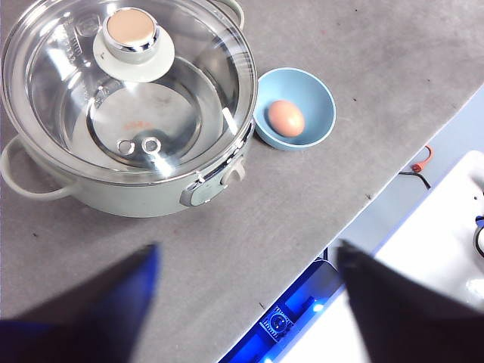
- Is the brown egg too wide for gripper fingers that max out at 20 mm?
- Yes
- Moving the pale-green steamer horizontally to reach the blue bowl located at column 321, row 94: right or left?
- Right
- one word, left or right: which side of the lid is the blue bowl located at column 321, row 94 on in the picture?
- Right
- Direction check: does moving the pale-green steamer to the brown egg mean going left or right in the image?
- Right
